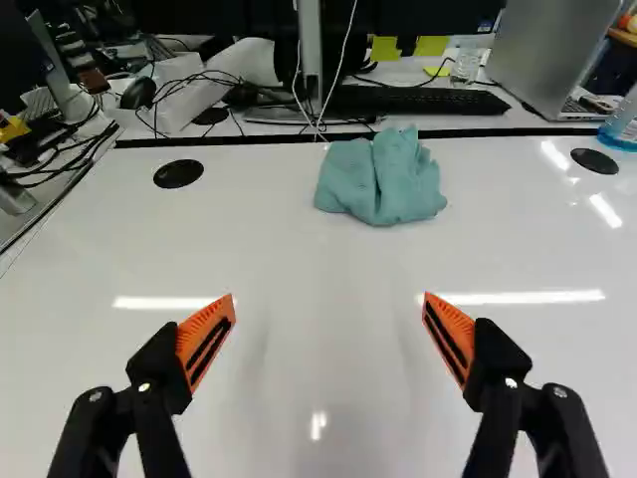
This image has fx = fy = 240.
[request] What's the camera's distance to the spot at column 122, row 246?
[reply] 33.8cm, roughly.
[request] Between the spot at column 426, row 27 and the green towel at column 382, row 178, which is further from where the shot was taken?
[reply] Looks like the spot at column 426, row 27.
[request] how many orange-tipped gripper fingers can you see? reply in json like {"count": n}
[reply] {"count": 2}
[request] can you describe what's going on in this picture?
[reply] two black robot grippers with orange tips reach over a glossy white table, with a crumpled teal cloth near the far edge. behind it is a cluttered desk with a black keyboard, lots of cables, yellow sticky notes and a silver laptop. overhead lights reflect off the table's surface.
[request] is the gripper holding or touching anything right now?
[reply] no, nothing
